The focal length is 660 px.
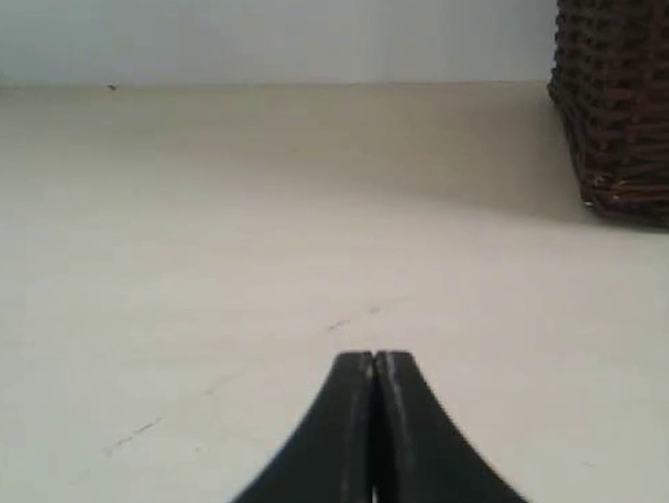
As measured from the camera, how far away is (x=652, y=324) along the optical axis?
0.323 meters

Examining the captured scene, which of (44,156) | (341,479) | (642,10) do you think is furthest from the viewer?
(44,156)

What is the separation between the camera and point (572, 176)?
453 mm

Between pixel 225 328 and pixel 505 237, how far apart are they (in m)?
0.173

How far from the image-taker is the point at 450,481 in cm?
7.6

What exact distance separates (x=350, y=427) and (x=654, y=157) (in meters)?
0.366

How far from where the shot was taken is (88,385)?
31.7cm

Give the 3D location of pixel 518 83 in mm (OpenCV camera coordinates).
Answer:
(172, -157, 612)

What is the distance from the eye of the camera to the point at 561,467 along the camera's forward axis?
261 mm

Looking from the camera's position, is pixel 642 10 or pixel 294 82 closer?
pixel 642 10

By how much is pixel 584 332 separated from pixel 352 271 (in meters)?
0.128

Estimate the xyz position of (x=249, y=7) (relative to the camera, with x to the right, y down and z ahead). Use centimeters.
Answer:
(-7.9, -23.0, 62.6)

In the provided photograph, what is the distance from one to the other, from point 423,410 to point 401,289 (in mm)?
268

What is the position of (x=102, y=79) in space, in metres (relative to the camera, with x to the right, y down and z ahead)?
(-0.235, -0.175, 0.689)

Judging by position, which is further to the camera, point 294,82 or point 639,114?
point 294,82

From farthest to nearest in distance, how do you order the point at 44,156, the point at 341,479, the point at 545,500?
the point at 44,156
the point at 545,500
the point at 341,479

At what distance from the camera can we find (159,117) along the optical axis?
0.578m

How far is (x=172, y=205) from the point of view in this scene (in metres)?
0.451

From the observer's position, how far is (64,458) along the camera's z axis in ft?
0.929

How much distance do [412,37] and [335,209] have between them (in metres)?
0.264

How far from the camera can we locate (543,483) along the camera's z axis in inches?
10.06

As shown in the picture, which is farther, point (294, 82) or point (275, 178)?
point (294, 82)

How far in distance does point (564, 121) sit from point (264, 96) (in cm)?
26.3
